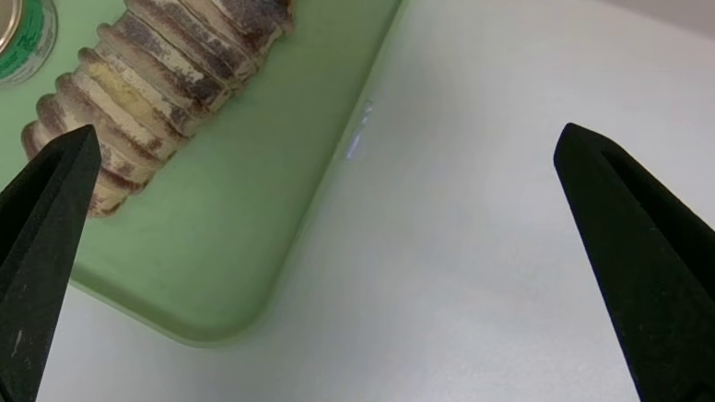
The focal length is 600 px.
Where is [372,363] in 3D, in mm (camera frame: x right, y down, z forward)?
(6, 74, 282)

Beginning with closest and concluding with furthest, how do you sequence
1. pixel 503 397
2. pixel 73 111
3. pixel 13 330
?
pixel 13 330 < pixel 73 111 < pixel 503 397

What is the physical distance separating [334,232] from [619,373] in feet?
0.449

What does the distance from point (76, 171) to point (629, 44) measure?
26.7cm

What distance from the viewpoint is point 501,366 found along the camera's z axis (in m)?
0.281

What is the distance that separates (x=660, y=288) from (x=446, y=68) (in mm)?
215

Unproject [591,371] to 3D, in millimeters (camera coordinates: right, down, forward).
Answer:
(100, 74, 280)

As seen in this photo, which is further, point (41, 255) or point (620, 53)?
point (620, 53)

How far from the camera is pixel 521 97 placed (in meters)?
0.291

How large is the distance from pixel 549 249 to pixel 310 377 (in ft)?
0.405

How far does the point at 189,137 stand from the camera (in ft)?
0.918

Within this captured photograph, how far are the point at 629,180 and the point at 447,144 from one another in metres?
0.185

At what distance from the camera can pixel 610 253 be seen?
0.105 metres

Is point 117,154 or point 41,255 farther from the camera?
point 117,154

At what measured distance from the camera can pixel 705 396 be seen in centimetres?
8.2

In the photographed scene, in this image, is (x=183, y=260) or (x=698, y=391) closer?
(x=698, y=391)

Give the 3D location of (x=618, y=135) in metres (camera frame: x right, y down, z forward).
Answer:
(0.117, -0.030, 0.288)

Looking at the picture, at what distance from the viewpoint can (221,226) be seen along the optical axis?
0.942 feet

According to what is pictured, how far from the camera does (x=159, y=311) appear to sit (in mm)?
285

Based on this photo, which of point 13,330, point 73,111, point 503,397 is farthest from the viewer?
point 503,397

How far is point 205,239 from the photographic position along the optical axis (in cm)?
28.7

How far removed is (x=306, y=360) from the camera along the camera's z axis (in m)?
0.283

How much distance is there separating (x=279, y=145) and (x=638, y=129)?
0.164 m
